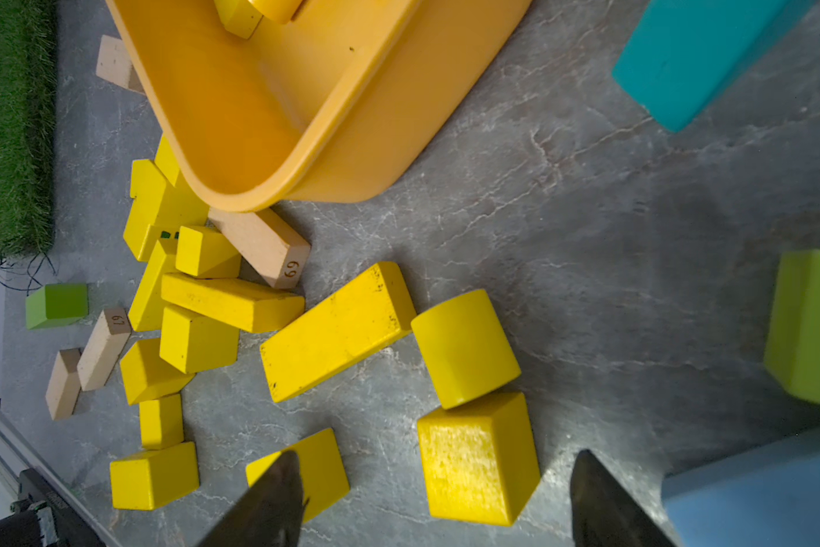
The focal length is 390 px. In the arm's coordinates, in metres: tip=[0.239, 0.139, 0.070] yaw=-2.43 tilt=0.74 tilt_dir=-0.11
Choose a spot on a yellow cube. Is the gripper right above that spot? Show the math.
Yellow cube: at (478, 459)
Spot straight below the gripper: (484, 435)
Error right in the picture ≈ -0.002 m
Error up in the picture ≈ -0.007 m
Picture right, in the arm's axes = (cos(yaw), sin(yaw)) = (cos(-2.43), sin(-2.43)) = (-0.757, -0.653)
Picture up, in the arm's axes = (-sin(yaw), cos(yaw)) = (0.653, -0.757)
Move = error right · picture right + error up · picture up = -0.002 · (-0.757, -0.653) + (-0.007) · (0.653, -0.757) = (-0.003, 0.007) m
New position = tip + move = (0.239, 0.139) + (-0.003, 0.007) = (0.236, 0.146) m
Length of the move = √((-0.003)² + 0.007²) = 0.008 m
Lined up (within 0.02 m)? 0.008 < 0.02, so yes
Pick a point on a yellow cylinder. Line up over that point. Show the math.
Yellow cylinder: at (465, 346)
Spot straight below the gripper: (484, 435)
Error right in the picture ≈ -0.008 m
Error up in the picture ≈ 0.024 m
Picture right, in the arm's axes = (cos(yaw), sin(yaw)) = (cos(-2.43), sin(-2.43)) = (-0.757, -0.653)
Picture up, in the arm's axes = (-sin(yaw), cos(yaw)) = (0.653, -0.757)
Move = error right · picture right + error up · picture up = -0.008 · (-0.757, -0.653) + 0.024 · (0.653, -0.757) = (0.022, -0.013) m
New position = tip + move = (0.239, 0.139) + (0.022, -0.013) = (0.261, 0.126) m
Length of the move = √(0.022² + (-0.013)²) = 0.026 m
Lined up before the move (within 0.02 m)? 0.026 ≥ 0.02, so no
